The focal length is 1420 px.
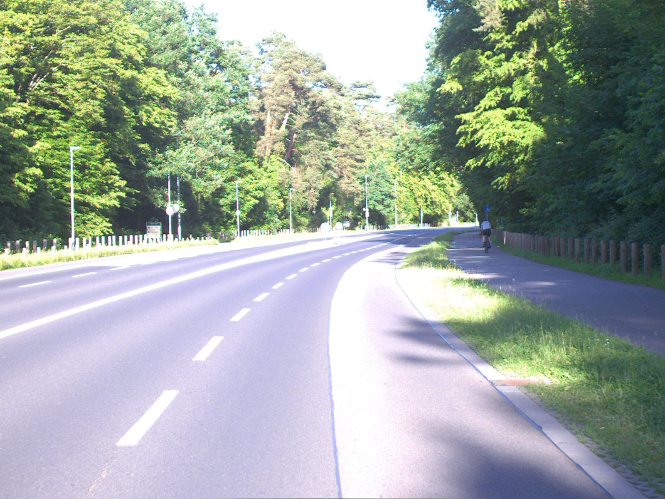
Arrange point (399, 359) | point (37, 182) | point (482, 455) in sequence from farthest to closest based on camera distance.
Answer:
1. point (37, 182)
2. point (399, 359)
3. point (482, 455)

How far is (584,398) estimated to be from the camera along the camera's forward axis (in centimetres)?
1253

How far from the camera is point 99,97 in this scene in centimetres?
7980

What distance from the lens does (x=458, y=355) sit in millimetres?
16876

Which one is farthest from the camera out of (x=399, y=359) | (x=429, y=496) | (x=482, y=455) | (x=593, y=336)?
(x=593, y=336)

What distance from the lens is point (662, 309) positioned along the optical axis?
77.7 ft

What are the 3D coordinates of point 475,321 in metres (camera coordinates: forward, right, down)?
(21.85, 2.19, 1.09)

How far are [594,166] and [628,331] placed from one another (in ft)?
93.2

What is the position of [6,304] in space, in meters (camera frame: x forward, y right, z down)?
(26.23, -6.00, 1.01)

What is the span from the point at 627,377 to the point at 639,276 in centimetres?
2085

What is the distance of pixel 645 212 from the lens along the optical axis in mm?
40340

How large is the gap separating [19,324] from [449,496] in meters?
13.9

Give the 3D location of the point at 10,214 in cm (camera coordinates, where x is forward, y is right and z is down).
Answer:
(6857, -1554, -167)

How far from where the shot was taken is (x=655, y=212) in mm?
39374

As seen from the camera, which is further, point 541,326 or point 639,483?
point 541,326

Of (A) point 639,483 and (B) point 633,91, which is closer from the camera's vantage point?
(A) point 639,483

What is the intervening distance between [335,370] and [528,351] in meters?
2.86

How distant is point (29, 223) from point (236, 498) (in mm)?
62792

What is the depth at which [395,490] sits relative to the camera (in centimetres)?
830

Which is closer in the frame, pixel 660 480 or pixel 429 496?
pixel 429 496

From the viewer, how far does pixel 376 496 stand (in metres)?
8.08

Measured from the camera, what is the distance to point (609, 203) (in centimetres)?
4580

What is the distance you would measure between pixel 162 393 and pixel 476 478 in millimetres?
4880
